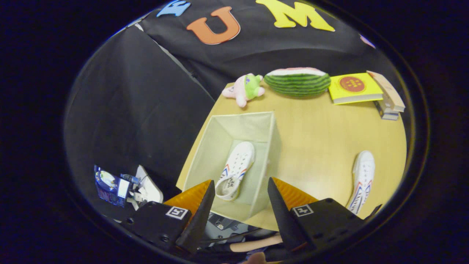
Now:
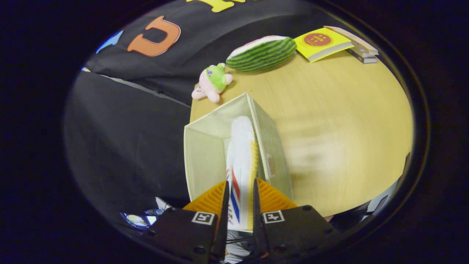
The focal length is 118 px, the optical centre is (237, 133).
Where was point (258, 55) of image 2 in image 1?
[294, 83]
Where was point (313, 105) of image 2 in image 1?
[317, 140]
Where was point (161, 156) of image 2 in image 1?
[166, 132]
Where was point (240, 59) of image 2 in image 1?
[278, 80]
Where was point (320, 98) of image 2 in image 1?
[325, 136]
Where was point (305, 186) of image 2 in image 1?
hidden
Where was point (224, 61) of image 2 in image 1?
[263, 75]
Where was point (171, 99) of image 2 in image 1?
[201, 87]
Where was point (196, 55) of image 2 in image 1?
[243, 59]
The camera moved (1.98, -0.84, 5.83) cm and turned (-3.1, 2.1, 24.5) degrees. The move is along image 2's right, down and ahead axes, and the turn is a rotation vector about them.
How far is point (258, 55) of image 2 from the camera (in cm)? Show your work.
Match in image 1: (294, 83)
Lens distortion: too large to triangulate
Depth by eye: about 31.9 cm
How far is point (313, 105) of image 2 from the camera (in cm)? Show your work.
Match in image 1: (317, 140)
Lens distortion: too large to triangulate
Depth by eye: about 28.9 cm
